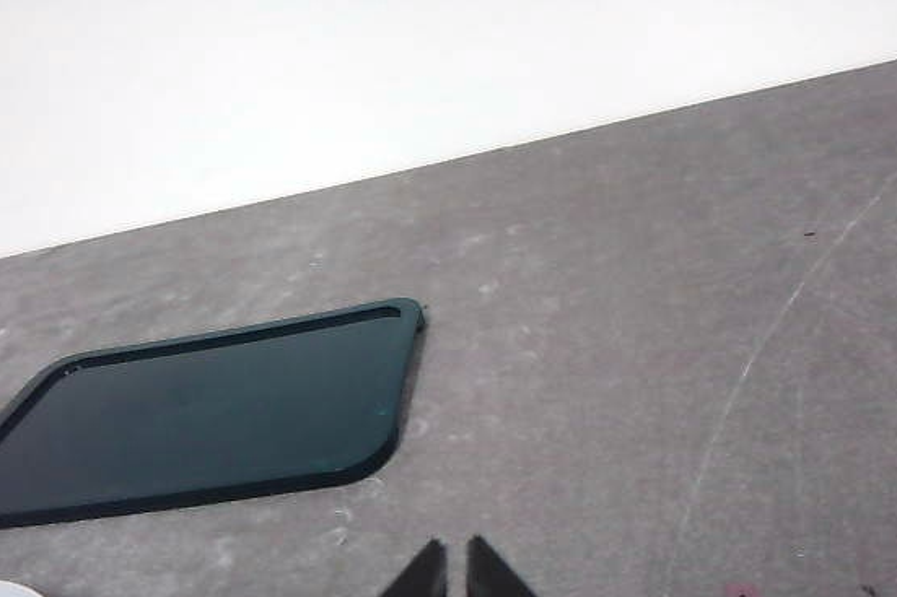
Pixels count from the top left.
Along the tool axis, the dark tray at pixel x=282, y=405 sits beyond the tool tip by 25.8 centimeters.
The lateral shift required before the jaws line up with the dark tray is 9.1 centimeters left.
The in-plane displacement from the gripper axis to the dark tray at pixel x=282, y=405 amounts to 9.1 centimeters left and 7.9 centimeters down.
